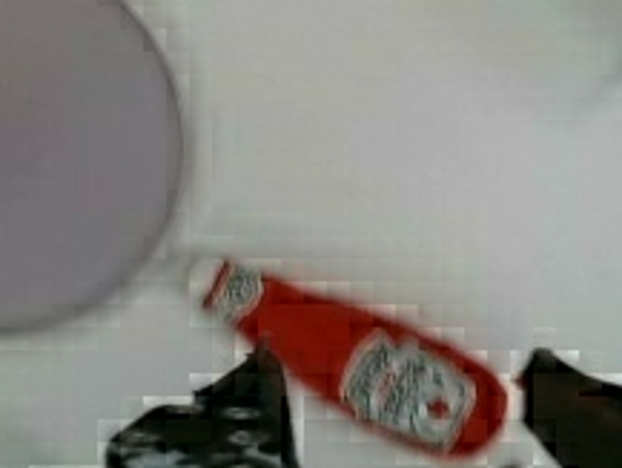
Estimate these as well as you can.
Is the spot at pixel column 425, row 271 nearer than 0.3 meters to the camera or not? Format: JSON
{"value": false}
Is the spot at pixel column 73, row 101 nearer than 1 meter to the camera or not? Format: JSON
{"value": true}
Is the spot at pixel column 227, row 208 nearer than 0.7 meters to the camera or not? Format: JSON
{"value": true}
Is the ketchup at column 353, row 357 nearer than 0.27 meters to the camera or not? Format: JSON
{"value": false}
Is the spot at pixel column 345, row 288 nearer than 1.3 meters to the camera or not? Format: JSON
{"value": true}
